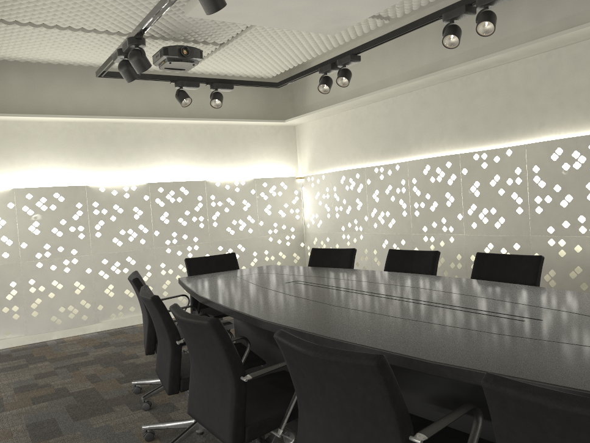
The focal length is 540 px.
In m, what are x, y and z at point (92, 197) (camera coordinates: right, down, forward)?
(-1.91, -0.22, 5.12)

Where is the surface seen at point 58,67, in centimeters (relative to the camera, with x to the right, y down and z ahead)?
(-222, -145, 511)

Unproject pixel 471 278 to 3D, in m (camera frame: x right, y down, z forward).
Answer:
(1.00, 0.32, 3.07)

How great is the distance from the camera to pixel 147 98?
18.2 feet

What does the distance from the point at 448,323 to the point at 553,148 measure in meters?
2.26

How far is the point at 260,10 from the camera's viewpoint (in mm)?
2902

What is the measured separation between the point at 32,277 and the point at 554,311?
438 centimetres

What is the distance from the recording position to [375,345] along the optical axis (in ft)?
5.52

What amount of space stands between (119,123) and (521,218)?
3818 millimetres

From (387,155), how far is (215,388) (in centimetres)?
365

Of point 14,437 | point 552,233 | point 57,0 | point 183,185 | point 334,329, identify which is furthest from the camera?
point 183,185

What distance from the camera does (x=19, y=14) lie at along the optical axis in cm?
364

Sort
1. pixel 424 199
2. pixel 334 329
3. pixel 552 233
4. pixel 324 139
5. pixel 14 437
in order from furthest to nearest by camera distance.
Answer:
pixel 324 139 → pixel 424 199 → pixel 552 233 → pixel 14 437 → pixel 334 329

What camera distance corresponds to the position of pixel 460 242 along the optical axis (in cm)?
439

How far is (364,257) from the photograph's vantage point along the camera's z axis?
5.46 m

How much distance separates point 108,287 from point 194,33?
259 cm

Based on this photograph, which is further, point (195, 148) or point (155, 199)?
point (195, 148)

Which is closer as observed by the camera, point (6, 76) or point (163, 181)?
point (6, 76)

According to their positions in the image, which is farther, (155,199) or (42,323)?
(155,199)

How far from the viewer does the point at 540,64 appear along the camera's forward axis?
3742 mm

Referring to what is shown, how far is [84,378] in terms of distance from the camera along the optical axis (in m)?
3.78

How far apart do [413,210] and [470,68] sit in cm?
132

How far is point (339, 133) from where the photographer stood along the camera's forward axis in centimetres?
575
